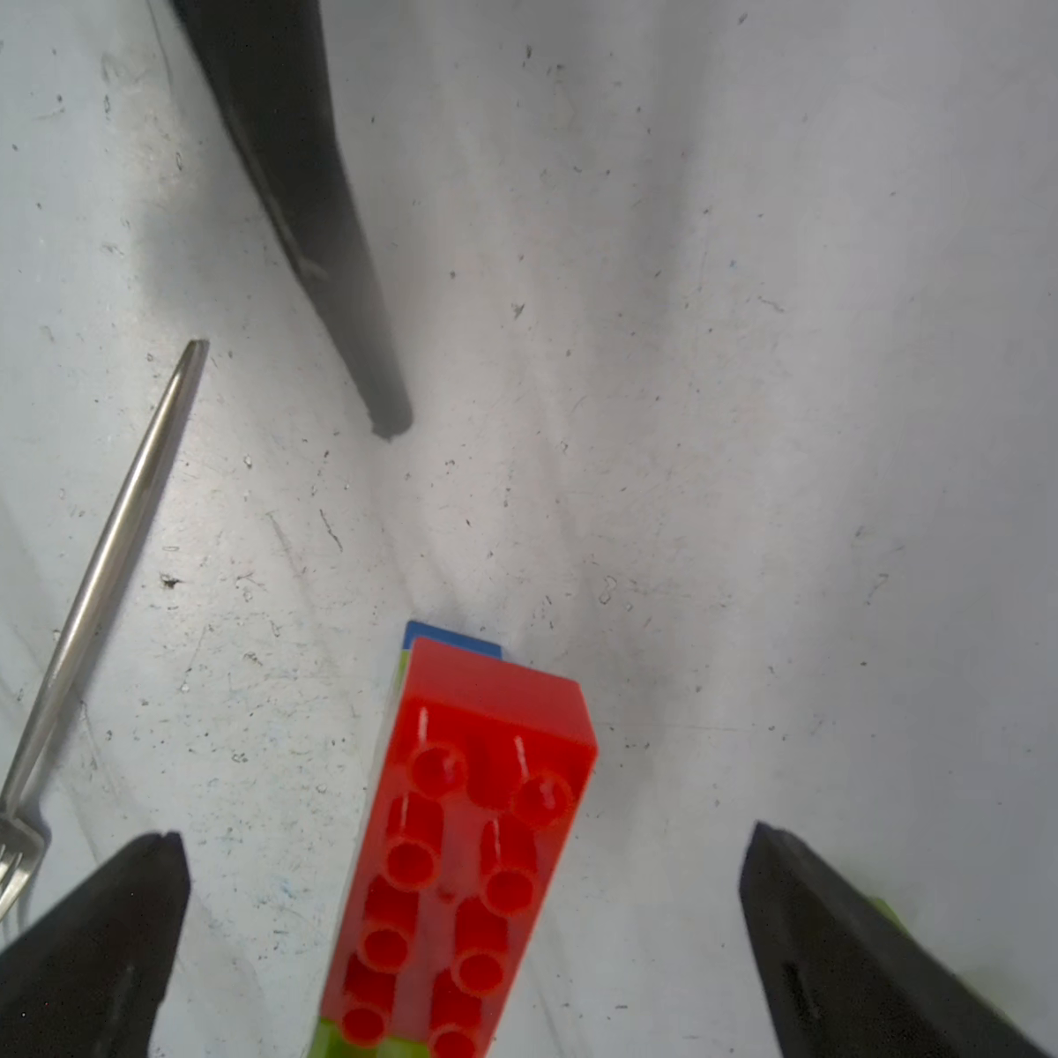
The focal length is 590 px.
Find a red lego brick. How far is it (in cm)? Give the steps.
Pixel: (492, 740)
Endpoints: (364, 834), (547, 882)
Size in the image = √((547 - 364)² + (882 - 834)²) = 189 px
Actual size ≈ 3.2 cm
Depth = focal length · actual size / size in the image = 590 · 3.2 / 189 = 10.0 cm
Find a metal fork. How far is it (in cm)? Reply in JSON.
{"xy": [3, 846], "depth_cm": 20.8}
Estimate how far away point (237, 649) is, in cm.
19.3
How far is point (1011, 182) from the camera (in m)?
0.157
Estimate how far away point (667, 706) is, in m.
0.197
